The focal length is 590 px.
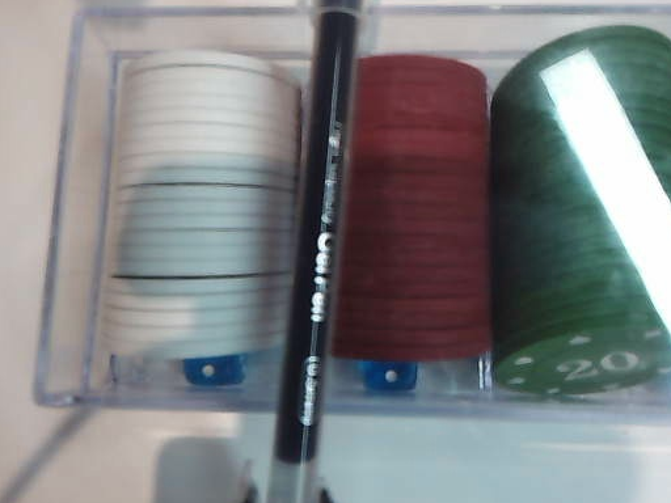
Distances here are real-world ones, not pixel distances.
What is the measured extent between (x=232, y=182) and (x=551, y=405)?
3.36 inches

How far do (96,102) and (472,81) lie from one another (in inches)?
3.88

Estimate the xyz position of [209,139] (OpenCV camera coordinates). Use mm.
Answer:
(-24, -21, 113)

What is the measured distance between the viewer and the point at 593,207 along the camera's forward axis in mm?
107

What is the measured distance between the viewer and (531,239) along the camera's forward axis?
11.2cm

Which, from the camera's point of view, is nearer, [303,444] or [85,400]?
[303,444]

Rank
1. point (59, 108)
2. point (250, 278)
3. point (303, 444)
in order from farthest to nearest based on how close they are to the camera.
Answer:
1. point (59, 108)
2. point (250, 278)
3. point (303, 444)

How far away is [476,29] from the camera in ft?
0.514

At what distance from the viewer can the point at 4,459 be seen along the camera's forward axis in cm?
14.3

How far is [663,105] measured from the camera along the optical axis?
0.111 metres

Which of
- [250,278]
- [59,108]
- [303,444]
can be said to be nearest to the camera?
[303,444]

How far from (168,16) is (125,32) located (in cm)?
1.2

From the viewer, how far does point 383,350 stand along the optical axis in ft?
0.345

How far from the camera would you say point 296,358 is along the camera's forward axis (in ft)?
0.269

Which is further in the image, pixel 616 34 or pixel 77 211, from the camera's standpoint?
pixel 77 211

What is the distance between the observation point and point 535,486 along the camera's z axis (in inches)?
5.34

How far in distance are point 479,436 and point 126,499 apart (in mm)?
84

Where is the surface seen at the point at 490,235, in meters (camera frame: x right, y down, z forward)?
(0.030, -0.003, 0.116)

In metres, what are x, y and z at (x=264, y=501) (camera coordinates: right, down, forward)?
(-0.017, 0.058, 0.138)

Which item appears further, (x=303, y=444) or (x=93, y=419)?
(x=93, y=419)

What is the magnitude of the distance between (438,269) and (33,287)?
0.104 meters

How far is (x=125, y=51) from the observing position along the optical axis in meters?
0.160

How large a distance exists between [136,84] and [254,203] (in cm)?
3.3
